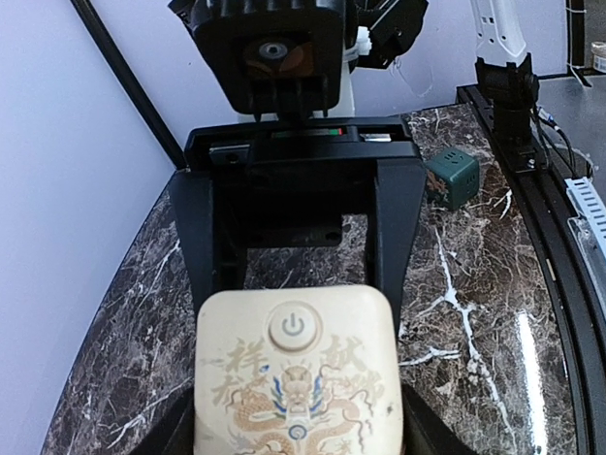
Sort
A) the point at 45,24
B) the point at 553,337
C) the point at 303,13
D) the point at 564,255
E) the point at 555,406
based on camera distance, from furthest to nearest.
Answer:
1. the point at 45,24
2. the point at 564,255
3. the point at 553,337
4. the point at 555,406
5. the point at 303,13

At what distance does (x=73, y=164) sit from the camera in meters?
0.56

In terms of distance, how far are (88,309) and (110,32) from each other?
0.65 m

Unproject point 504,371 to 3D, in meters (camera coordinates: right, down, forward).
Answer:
(0.193, 0.136, 0.256)

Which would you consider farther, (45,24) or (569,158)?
(45,24)

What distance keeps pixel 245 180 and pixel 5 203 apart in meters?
0.56

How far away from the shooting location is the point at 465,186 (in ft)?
1.29

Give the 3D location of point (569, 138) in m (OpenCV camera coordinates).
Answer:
(0.438, -0.146, 0.411)

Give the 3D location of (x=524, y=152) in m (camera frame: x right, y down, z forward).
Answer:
(0.329, -0.110, 0.411)

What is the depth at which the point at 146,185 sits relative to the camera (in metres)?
0.76

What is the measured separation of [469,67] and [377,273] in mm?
688

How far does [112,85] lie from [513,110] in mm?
837

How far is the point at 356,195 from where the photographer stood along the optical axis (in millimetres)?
145

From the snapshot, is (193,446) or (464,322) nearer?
(193,446)

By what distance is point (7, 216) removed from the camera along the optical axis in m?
0.41

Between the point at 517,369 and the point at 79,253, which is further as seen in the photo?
the point at 79,253

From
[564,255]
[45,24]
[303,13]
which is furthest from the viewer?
[45,24]

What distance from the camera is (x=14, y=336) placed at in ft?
1.27

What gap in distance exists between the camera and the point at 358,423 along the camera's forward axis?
71 mm

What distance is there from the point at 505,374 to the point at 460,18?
631 mm

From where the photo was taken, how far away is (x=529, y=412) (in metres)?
0.22

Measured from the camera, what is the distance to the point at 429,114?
0.59 metres

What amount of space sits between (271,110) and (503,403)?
307 mm
